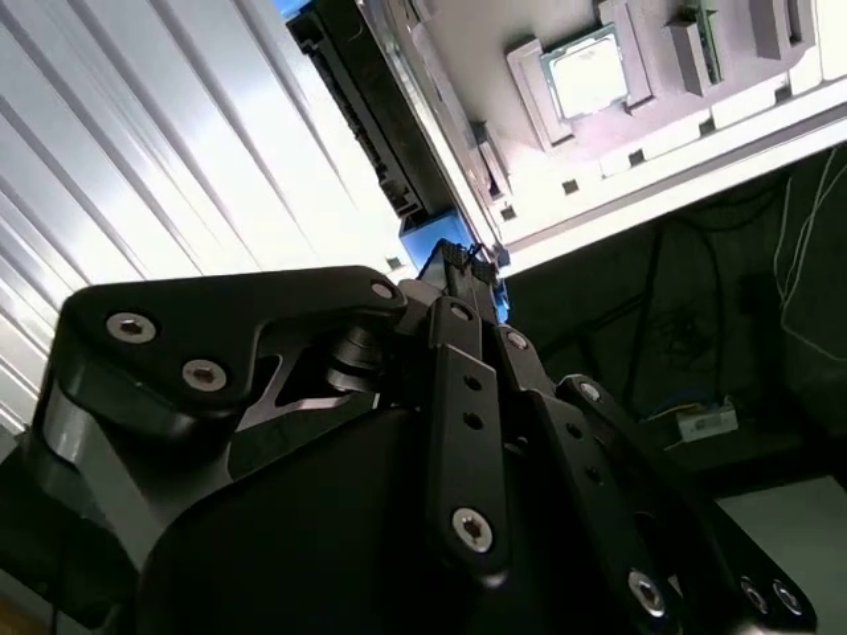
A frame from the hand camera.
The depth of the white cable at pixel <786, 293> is 1.23 meters.
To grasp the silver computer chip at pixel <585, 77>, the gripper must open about 0.04 meters.
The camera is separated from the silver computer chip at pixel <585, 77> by 0.26 meters.
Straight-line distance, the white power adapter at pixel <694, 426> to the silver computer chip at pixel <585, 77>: 1.39 meters.
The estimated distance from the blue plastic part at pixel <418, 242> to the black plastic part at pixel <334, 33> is 0.06 meters.
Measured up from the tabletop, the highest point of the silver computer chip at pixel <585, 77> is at 0.02 meters.
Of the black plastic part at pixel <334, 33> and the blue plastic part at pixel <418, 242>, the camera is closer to the black plastic part.
